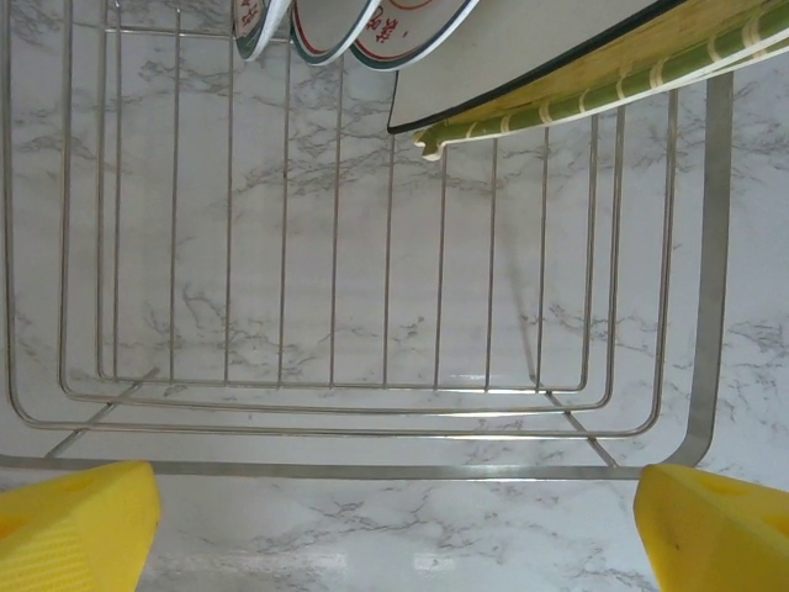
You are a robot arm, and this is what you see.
1. In the approach direction, what's the distance between the fingertips and the plate near [403, 30]?
Close to 195 mm.
2. Check whether the end effector's approach axis comes within 50 mm of the plate near [403, 30].
No.
3. Tell me how far into the scene the dish rack near [212, 381] sits, measured from the camera.
Roughly 296 mm from the viewpoint.
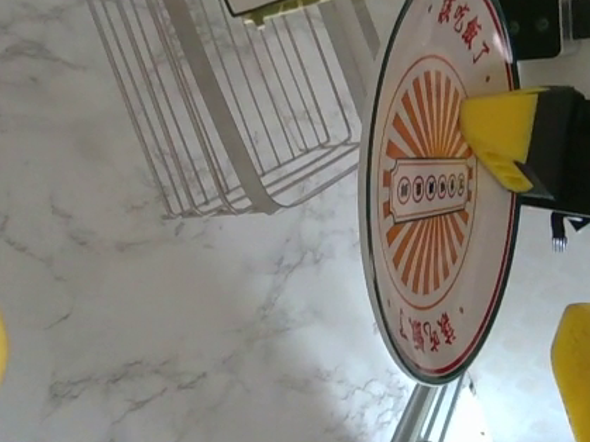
4. In the approach direction, what's the distance between the fingertips and the round plate near [437, 216]?
Close to 134 mm.
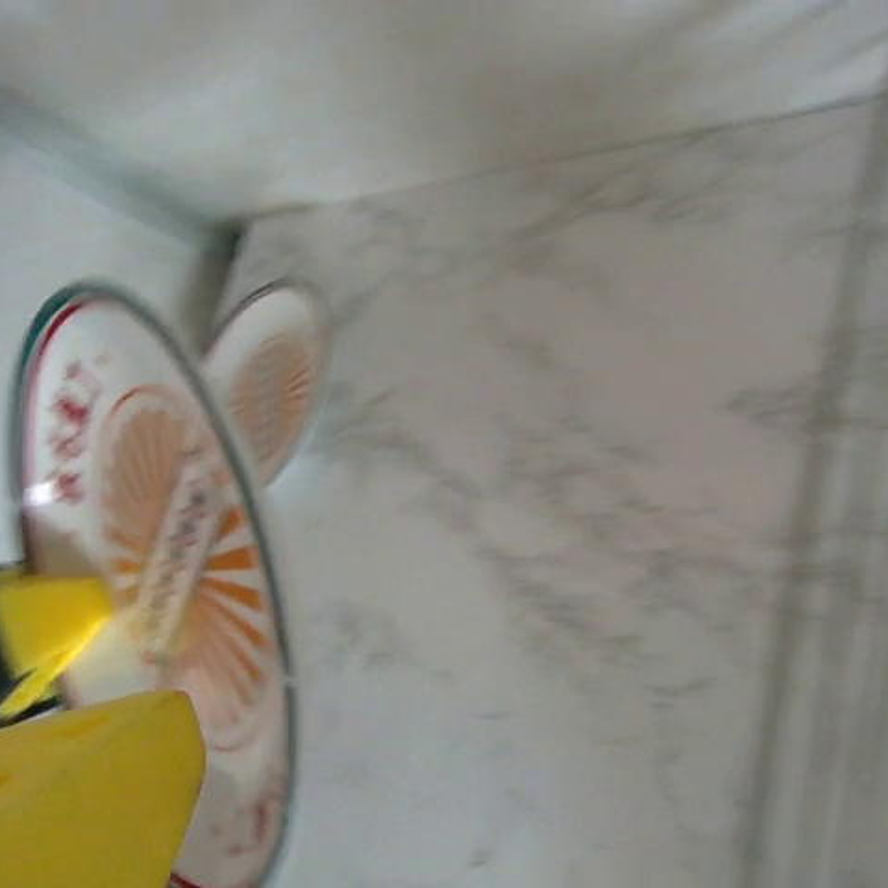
5. In the approach direction, what's the distance between the fingertips and the plate near [134, 489]?
Close to 154 mm.
